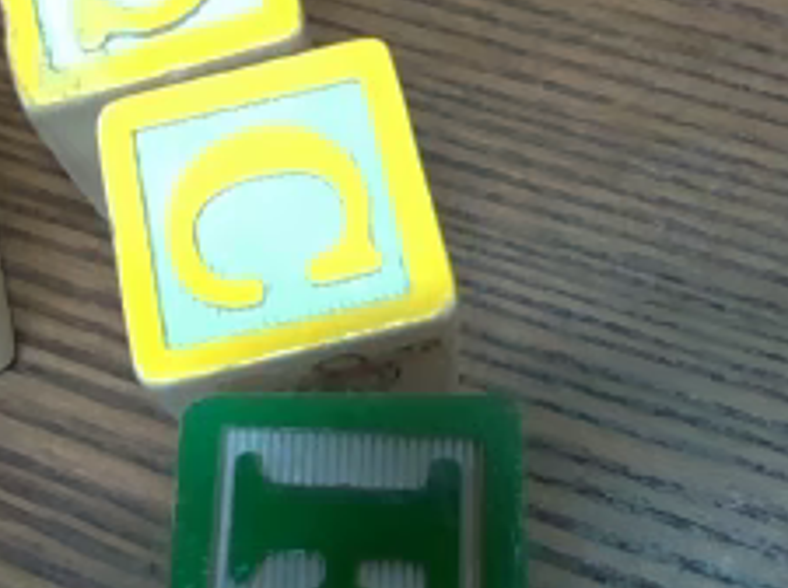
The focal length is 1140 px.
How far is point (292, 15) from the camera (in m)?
0.113
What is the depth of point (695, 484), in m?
0.124
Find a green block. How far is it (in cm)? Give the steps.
Pixel: (348, 523)
Opposite edges: (173, 581), (523, 581)
Size in the image = 523 − 173 = 350 px
Physical size ≈ 2.9 cm
Distance from the camera = focal length × physical size / size in the image = 1140 × 2.9 / 350 = 9.4 cm
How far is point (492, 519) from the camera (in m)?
0.095
